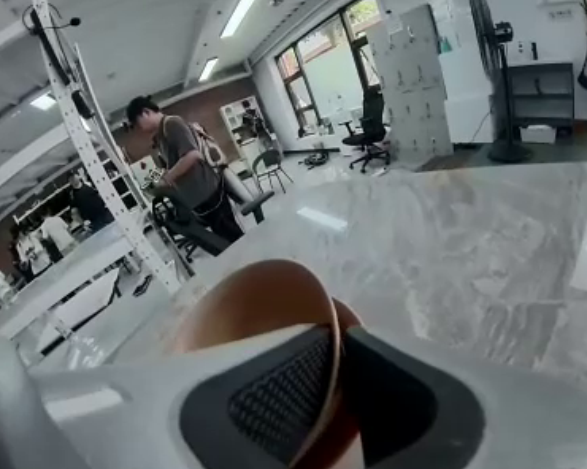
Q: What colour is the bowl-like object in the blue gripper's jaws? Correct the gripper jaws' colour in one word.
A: Black
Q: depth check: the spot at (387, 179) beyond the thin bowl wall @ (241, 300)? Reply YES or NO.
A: YES
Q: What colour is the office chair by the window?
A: The office chair is black.
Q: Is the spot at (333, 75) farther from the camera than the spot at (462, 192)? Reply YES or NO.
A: YES
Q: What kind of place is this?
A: It is an indoor workspace that looks like a lab or workshop.
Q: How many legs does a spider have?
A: A spider has eight legs.
